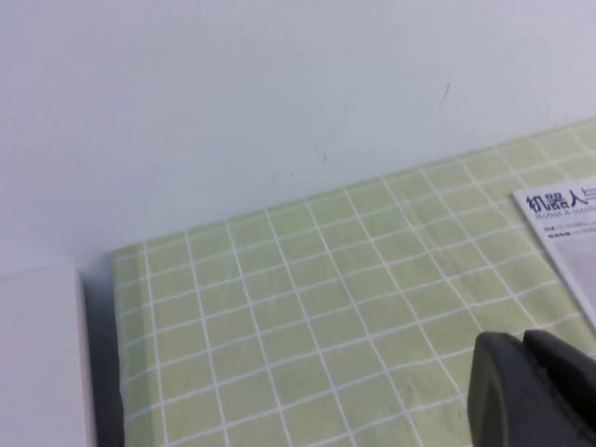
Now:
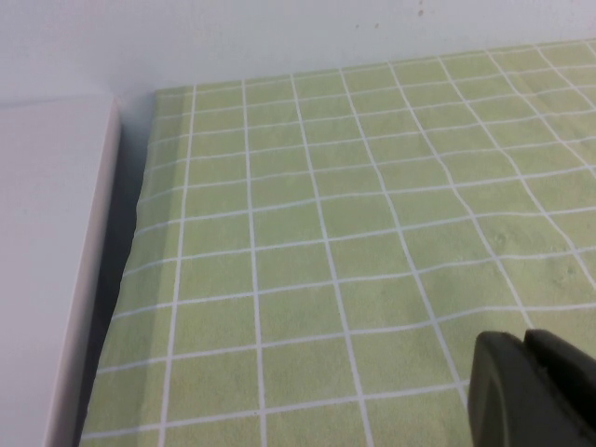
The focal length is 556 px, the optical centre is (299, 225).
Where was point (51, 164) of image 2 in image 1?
[36, 353]
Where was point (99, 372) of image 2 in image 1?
out of view
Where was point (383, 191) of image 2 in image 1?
[317, 350]
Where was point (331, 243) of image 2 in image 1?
[284, 411]
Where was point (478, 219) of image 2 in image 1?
[391, 373]
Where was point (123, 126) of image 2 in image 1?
[85, 285]
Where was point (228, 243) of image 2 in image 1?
[204, 423]
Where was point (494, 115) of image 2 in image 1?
[394, 254]
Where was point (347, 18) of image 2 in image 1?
[266, 173]
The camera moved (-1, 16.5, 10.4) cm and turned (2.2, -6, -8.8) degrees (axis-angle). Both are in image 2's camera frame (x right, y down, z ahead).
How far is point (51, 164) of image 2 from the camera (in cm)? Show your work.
In image 1: (36, 353)
Lens distortion: small
Without the rotation = (36, 353) rotated by (-2.2, 6, 8.8) degrees = (85, 333)
Parallax in y = 333 - 164 = 169 px
Pixels from centre = 333 - 225 = 108 px
Depth = (focal length × move down - pixels from centre × move ahead) / parallax = (556 × 16.5 - 108 × 10.4) / 169 = (9174 - 1123.2) / 169 = 8050.8 / 169 = 47.6 cm
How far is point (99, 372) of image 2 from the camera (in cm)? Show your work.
In image 1: out of view, so can't triangulate
Depth by eye ≈ 30.4 cm
